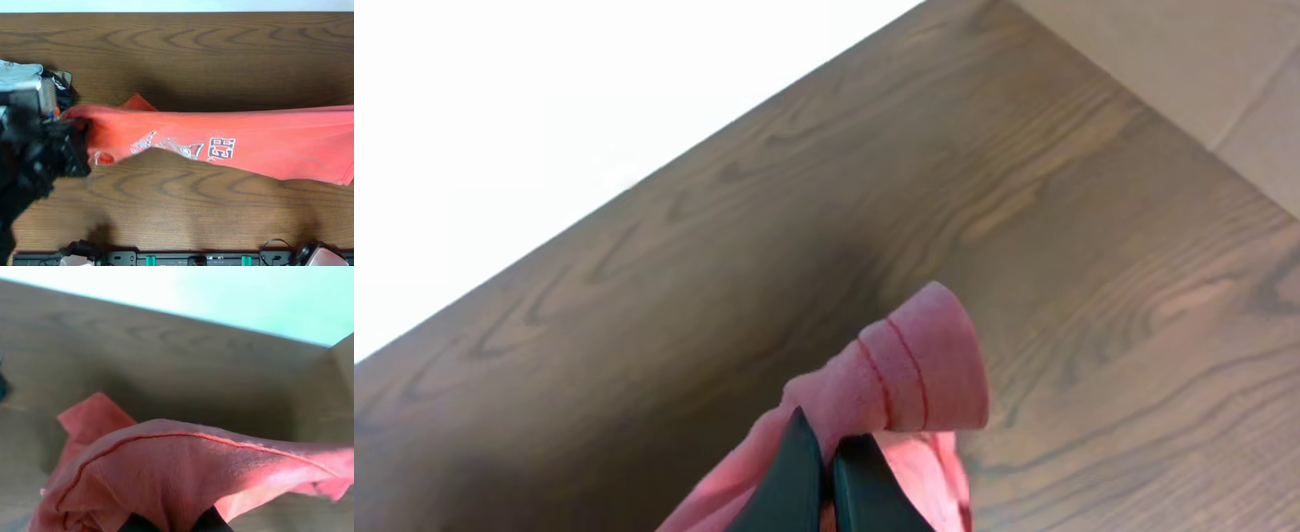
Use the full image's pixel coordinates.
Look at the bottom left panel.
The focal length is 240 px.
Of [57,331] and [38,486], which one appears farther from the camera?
[57,331]

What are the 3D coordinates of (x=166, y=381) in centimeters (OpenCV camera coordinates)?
(-2.9, -4.6, 64.1)

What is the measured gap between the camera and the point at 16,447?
44.6 cm

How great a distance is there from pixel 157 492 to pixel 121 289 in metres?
0.677

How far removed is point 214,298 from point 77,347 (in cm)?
41.8

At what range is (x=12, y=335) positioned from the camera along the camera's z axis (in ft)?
1.754

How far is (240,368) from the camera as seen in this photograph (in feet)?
2.541

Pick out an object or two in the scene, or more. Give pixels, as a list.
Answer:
- cloth [180,465]

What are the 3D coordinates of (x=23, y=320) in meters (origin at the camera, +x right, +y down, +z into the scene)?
(-0.364, -0.187, 0.561)

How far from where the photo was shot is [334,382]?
95.2cm

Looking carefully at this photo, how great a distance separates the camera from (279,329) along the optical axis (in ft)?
2.902

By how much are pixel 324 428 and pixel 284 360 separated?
0.273 m

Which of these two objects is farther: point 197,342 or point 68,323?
point 197,342

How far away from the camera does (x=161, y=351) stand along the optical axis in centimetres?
68.0

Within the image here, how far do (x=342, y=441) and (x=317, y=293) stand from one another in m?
0.494

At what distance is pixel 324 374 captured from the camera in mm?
947

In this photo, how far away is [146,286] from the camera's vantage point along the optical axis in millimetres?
650
